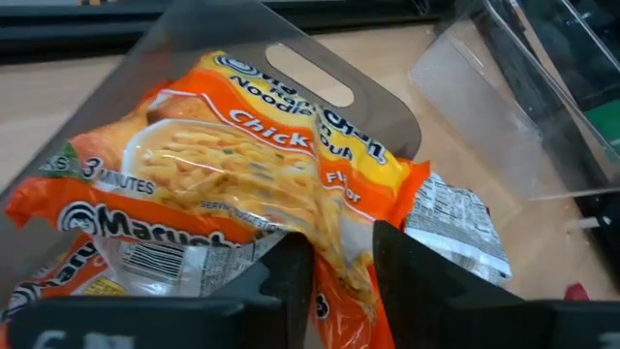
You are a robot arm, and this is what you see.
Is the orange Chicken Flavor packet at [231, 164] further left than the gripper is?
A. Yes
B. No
A
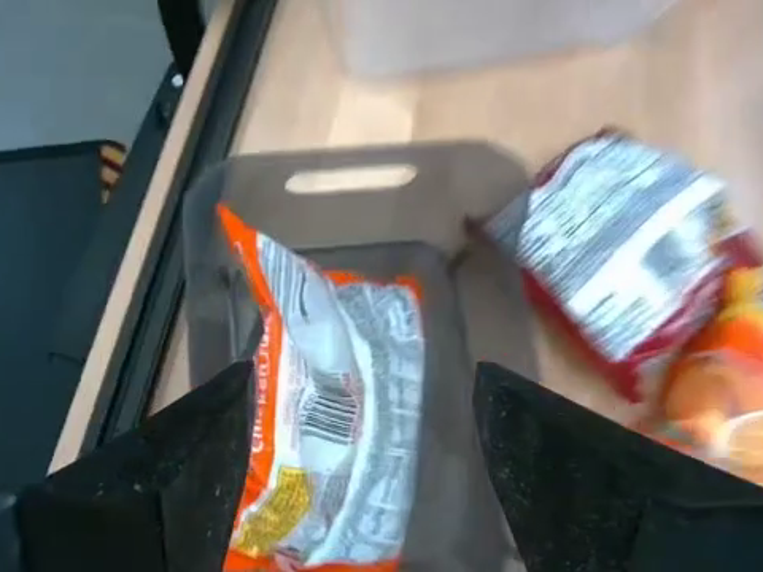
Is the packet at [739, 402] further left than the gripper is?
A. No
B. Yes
A
